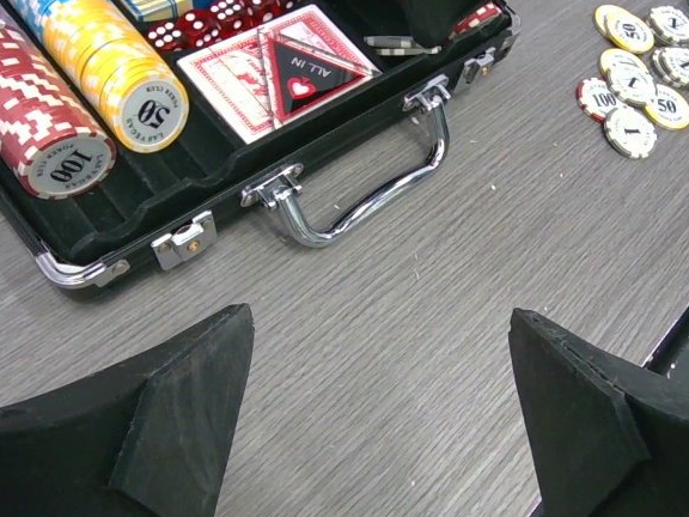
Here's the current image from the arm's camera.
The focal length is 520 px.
What is the Euclidean distance between the curved chrome handle seen at (x=370, y=202) and pixel (x=111, y=496)? Don't use digits. Two hundred seven millimetres.
How much distance lies between pixel (x=41, y=86) and the grey wood-grain table seen at (x=420, y=364), point to point? Don't use digits. Two hundred seven millimetres.
Can you tell if pixel (x=438, y=41) is more than 100 millimetres away from the camera? Yep.
checking depth order, pixel (x=160, y=73) or pixel (x=666, y=137) nearer the camera? Pixel (x=160, y=73).
what's the gap in depth from pixel (x=41, y=86) to the curved chrome handle seen at (x=370, y=202)
Don't use digits. Forty-one millimetres.
Work out how far the grey wood-grain table seen at (x=420, y=364) is from the camera's viewpoint. Don't use digits. Two hundred forty-eight millimetres.
How far away from the viewer does pixel (x=87, y=153) sit? Don't use digits. Two hundred thirty-four millimetres.
